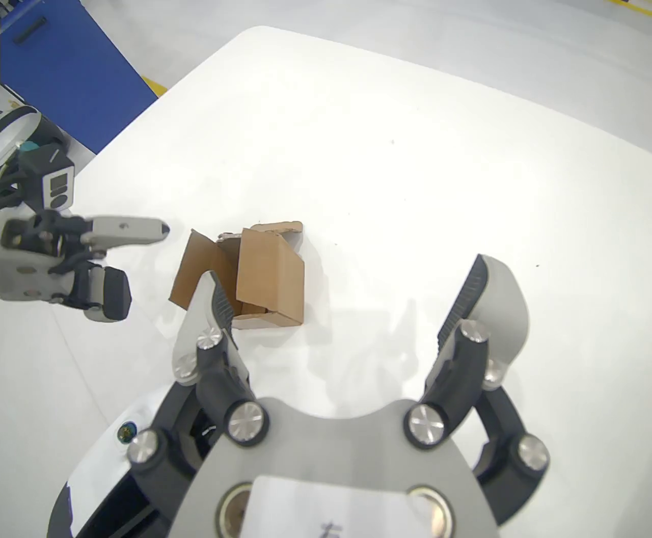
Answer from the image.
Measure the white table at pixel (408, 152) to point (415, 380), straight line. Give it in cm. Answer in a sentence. Measured in 3D, the distance from the white table at pixel (408, 152) to point (415, 380) is 30.0cm.
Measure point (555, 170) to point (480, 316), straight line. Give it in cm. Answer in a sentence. Measured in 3D, the distance from point (555, 170) to point (480, 316) is 36.4cm.
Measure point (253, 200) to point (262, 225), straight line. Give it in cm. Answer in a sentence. Measured in 3D, the distance from point (253, 200) to point (262, 225) is 6.0cm.
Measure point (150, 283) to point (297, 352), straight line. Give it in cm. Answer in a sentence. Measured in 3D, the distance from point (150, 283) to point (297, 352) is 24.4cm.
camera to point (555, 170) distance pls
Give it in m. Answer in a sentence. The z-distance from the camera to point (555, 170) is 0.313m.
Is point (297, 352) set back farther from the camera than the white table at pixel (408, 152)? no
